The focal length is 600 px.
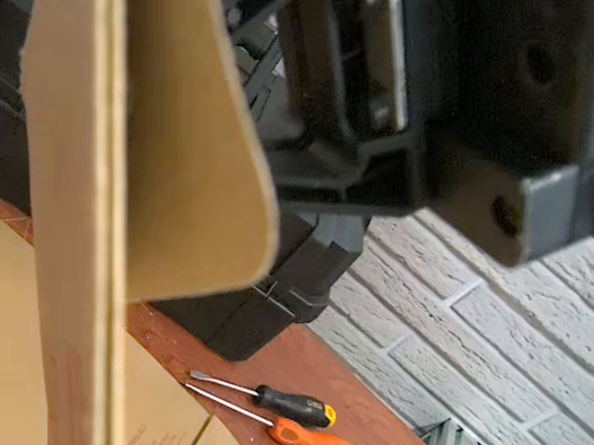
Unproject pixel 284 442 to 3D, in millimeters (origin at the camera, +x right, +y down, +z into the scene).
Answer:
(-12, 197, 582)

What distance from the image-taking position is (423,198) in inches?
6.21

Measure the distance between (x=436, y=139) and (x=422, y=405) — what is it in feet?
2.355

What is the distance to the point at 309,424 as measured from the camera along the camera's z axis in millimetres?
616

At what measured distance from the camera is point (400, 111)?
0.149 meters

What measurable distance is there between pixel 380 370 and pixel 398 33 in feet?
2.338

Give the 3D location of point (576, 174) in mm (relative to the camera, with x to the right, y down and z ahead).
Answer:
(50, -7, 142)

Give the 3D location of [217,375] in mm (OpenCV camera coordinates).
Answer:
(-76, 140, 586)

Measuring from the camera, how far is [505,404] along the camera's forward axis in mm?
791

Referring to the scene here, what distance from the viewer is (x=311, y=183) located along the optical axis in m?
0.155

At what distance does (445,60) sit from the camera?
14.9cm

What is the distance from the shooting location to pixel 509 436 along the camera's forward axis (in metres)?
0.803

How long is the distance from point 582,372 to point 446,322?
5.36 inches

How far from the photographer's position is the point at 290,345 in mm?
695

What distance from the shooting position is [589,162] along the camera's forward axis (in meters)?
0.141
